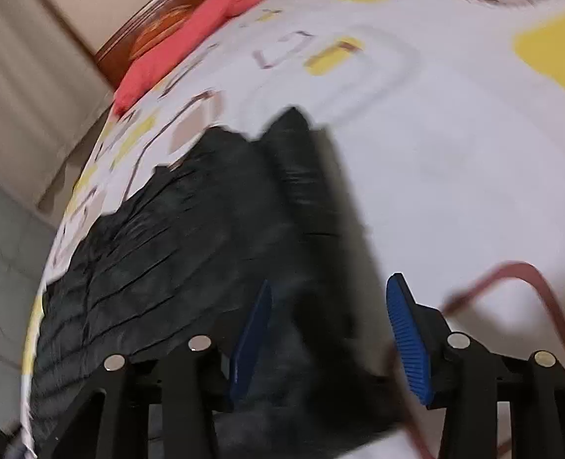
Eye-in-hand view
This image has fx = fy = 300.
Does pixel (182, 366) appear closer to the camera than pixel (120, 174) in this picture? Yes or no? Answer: Yes.
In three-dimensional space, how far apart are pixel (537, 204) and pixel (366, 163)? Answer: 13.6 centimeters.
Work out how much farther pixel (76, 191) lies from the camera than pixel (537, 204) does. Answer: 81.5 centimeters.
